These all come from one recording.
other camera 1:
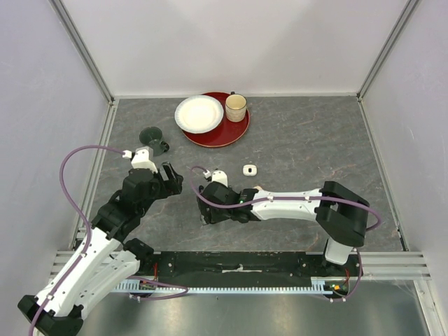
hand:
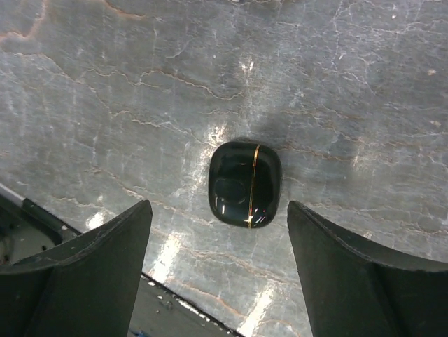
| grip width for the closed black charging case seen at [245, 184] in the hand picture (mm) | 43 |
